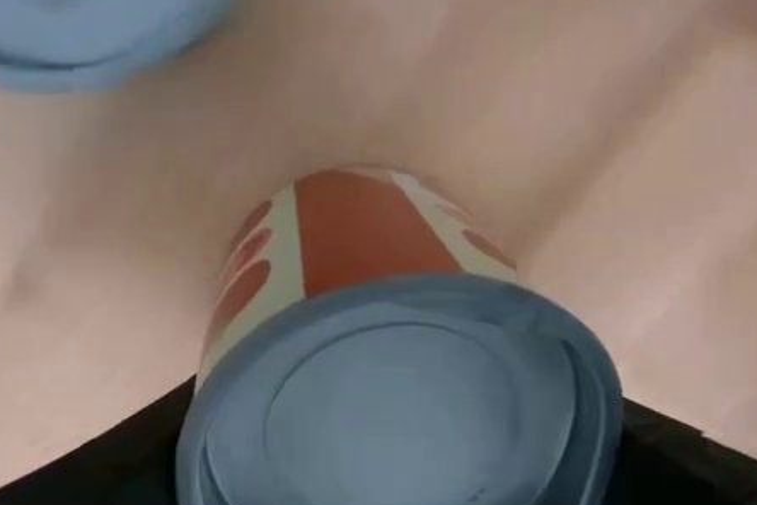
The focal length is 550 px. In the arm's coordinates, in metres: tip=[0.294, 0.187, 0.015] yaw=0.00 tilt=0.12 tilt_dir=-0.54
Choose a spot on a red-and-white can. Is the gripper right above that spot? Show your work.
Red-and-white can: at (399, 412)
Where the gripper would land: (389, 387)
Gap right in the picture ≈ -0.004 m
Gap up in the picture ≈ 0.012 m (measured parallel to the ground, though from here the point appears below the landing spot)
Picture right, in the arm's axes = (cos(yaw), sin(yaw)) = (cos(0.00), sin(0.00)) = (1.000, 0.000)
Picture up, in the arm's axes = (-sin(yaw), cos(yaw)) = (0.000, 1.000)
Move = gap right × picture right + gap up × picture up = -0.004 × (1.000, 0.000) + 0.012 × (0.000, 1.000) = (-0.004, 0.012) m
Goal = tip + move = (0.294, 0.187) + (-0.004, 0.012) = (0.290, 0.199) m
Length of the move = √((-0.004)² + 0.012²) = 0.013 m
Lined up (within 0.02 m)? 0.013 < 0.02, so yes
